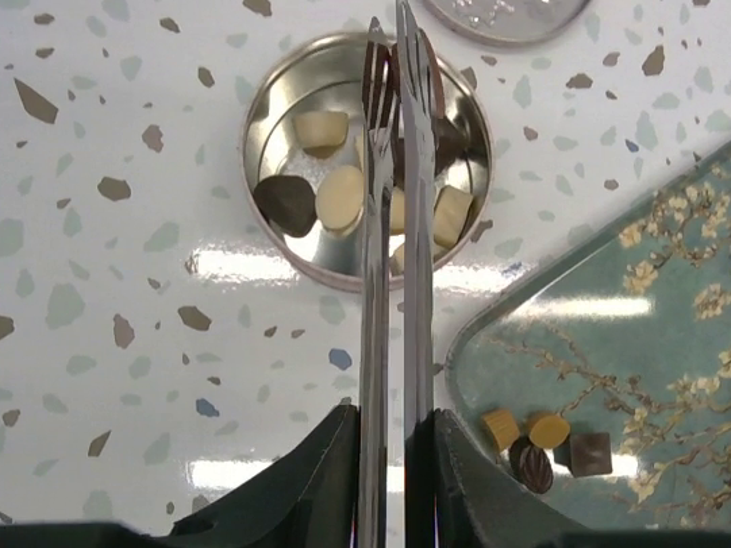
Input: In a list sorted by decreasing x-coordinate, would an object exactly at the image centre come before or after the tray seen at (687, 334)?
A: before
B: after
Output: B
Input: For a narrow frame that holds only half the photo, right or left, which half should go in so the part of the tray seen at (687, 334) is excluded?
A: right
B: left
Output: B
